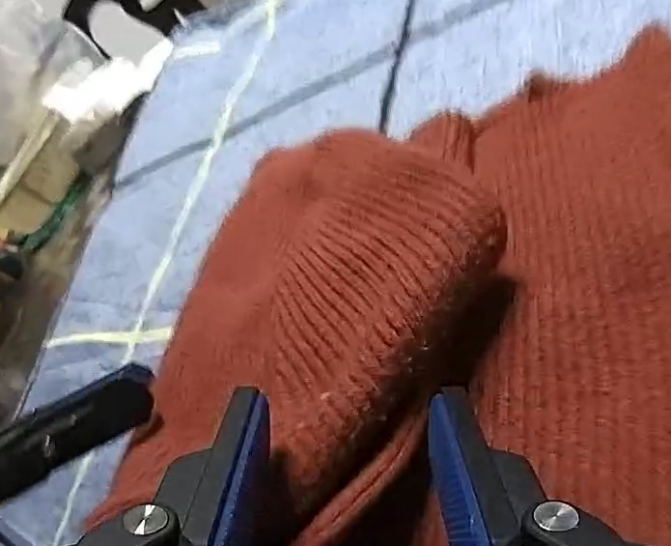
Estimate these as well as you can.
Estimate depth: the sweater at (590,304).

It's about 5.2 in away.

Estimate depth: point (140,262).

It's about 14.9 in away.

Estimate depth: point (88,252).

It's about 18.4 in away.

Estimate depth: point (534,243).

It's about 6.0 in away.

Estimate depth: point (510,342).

It's about 5.6 in away.

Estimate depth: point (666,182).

It's about 5.3 in away.

